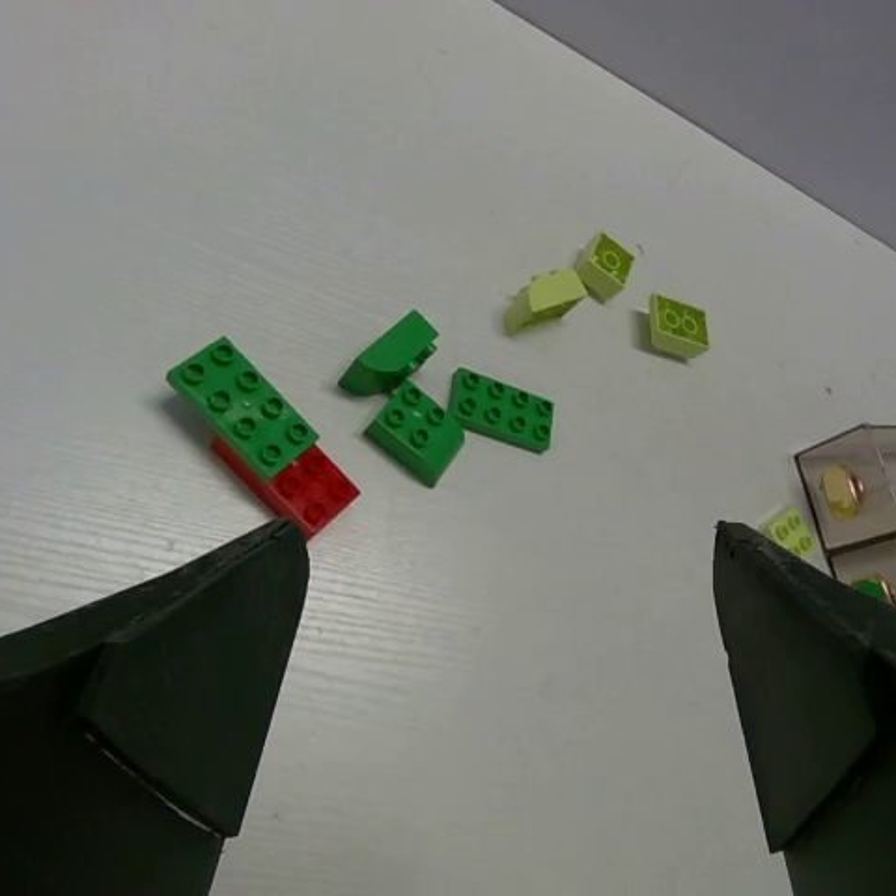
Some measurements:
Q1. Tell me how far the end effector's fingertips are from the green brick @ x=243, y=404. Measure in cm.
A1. Approximately 22 centimetres.

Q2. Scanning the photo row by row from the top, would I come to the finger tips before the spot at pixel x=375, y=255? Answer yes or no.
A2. No.

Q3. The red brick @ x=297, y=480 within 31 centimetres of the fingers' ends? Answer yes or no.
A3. Yes.

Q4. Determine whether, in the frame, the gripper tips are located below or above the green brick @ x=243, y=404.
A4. Below.

